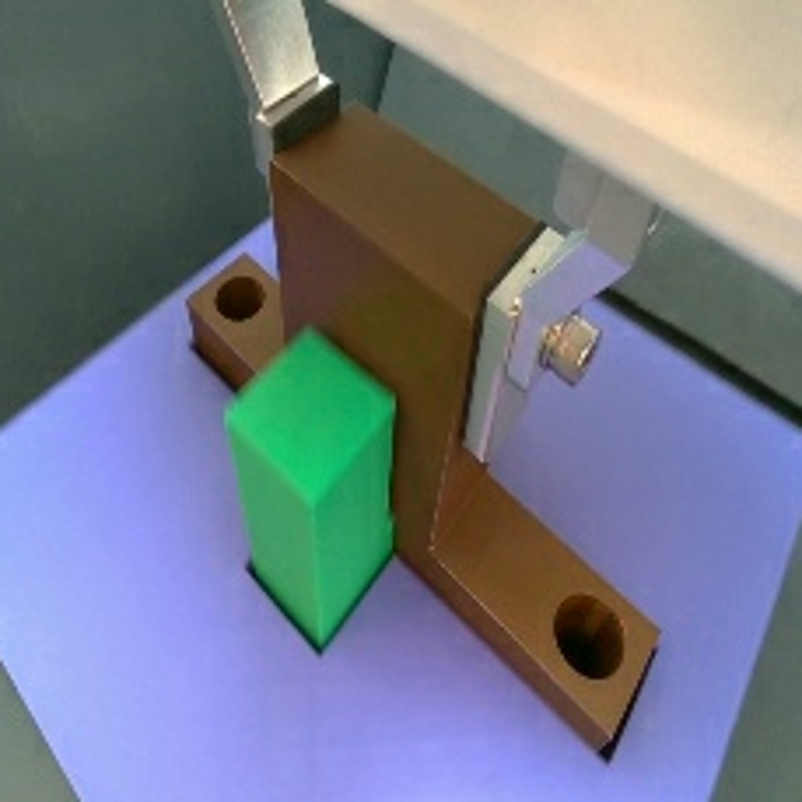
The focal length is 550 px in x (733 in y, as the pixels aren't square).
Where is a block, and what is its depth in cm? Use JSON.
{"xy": [309, 436], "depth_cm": 12.7}
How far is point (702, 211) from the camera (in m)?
0.066
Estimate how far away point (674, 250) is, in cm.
29.6
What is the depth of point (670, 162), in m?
0.066
